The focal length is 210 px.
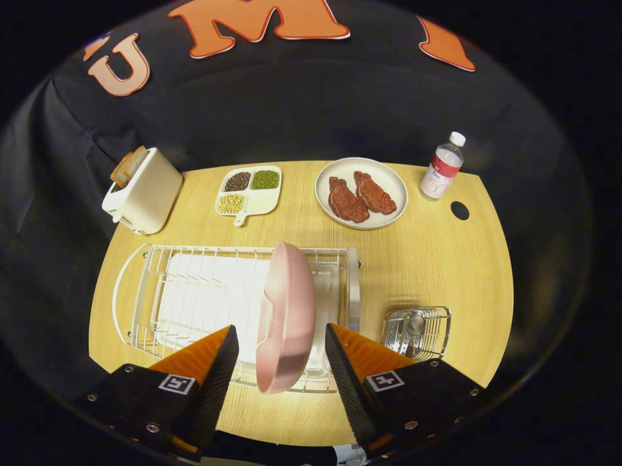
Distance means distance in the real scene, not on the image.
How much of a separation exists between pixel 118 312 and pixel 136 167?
40.9 cm

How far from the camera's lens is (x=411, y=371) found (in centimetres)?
6.6

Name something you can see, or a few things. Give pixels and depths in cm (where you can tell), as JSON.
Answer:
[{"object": "small wire basket", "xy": [431, 320]}, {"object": "white toaster", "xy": [142, 190], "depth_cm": 34.3}, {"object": "table", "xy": [429, 259], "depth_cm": 36.2}, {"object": "pink plate", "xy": [286, 317]}, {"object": "water bottle", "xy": [443, 166]}, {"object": "white wire dish rack", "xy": [169, 292]}]

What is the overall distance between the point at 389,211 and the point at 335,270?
0.176m

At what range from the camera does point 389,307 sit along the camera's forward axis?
0.322 metres

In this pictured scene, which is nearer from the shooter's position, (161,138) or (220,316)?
(220,316)

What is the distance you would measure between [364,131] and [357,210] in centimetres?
25.5

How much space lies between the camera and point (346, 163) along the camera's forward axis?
1.558 ft

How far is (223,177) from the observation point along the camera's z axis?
19.66 inches

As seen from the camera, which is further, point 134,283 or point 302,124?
point 302,124

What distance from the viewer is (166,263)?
1.206ft

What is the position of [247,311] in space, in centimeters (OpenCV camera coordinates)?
(-10.5, 15.3, 32.4)

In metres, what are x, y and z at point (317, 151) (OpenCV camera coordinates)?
(0.024, -0.262, 0.559)

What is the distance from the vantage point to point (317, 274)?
13.71 inches

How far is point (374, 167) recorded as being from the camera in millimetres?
467

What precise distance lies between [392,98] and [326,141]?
9.10 inches

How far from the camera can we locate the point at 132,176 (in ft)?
1.066

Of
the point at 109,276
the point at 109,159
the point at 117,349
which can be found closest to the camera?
the point at 117,349
